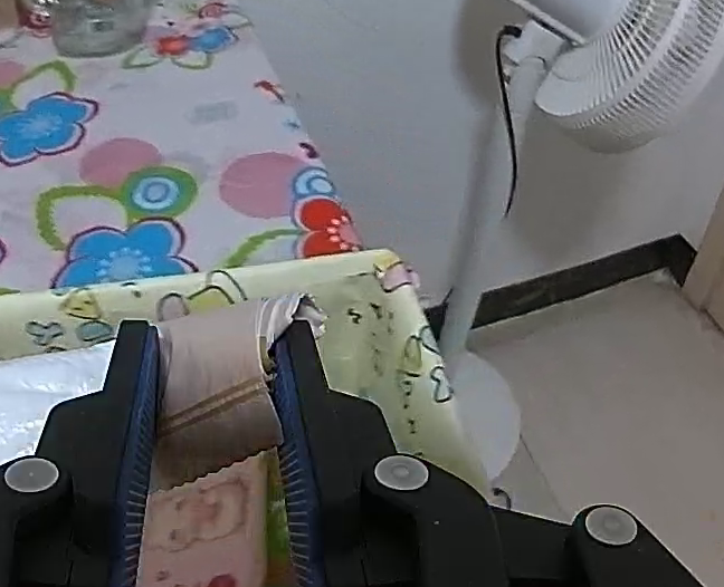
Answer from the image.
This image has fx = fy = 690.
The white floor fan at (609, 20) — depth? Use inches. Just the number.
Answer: 23.6
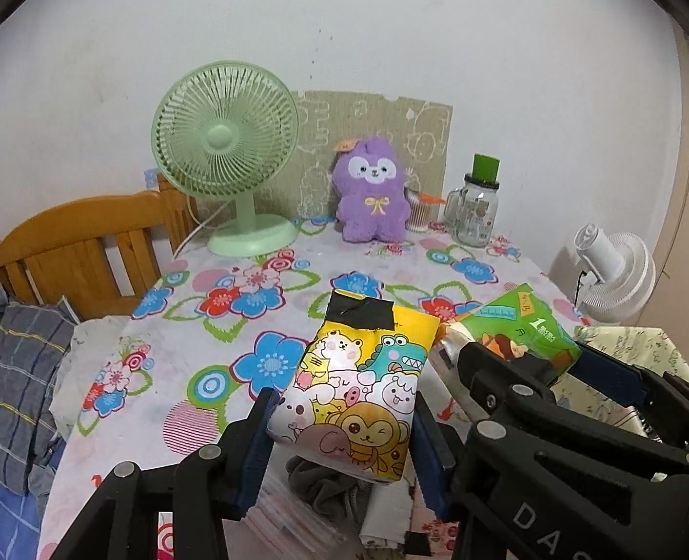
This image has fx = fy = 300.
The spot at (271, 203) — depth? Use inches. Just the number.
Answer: 25.2
